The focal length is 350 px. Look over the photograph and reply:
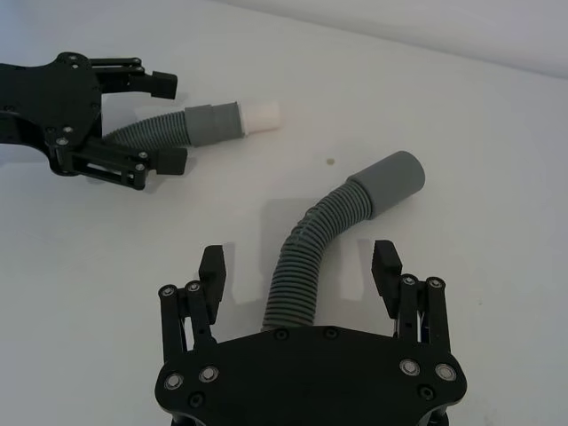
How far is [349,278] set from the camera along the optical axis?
0.607ft

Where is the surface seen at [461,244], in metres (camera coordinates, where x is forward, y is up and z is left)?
(0.191, -0.017, -0.097)

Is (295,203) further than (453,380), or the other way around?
(295,203)

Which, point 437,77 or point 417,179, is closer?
point 417,179

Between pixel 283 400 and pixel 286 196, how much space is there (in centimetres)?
13.6

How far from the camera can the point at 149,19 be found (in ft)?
1.08

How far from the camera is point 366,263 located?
0.19 meters

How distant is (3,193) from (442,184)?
282 millimetres

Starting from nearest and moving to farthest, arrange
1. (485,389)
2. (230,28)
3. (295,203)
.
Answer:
1. (485,389)
2. (295,203)
3. (230,28)

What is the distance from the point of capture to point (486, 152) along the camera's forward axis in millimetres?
224

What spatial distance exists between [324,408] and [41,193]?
0.23m

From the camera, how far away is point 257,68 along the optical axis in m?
0.28

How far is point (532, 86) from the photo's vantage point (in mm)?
255

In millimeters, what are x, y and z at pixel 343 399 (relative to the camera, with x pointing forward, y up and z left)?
(93, -50, -15)

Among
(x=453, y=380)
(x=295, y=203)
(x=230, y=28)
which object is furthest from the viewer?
(x=230, y=28)

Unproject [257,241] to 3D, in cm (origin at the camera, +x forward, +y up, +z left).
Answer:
(20.0, -1.6, 1.6)

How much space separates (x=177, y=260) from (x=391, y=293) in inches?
4.58

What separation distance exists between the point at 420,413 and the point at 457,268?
0.11 m

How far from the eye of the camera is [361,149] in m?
0.23

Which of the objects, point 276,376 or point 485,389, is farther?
point 485,389

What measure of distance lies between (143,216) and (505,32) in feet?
1.01

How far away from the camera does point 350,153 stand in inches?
9.04

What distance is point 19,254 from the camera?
0.667ft
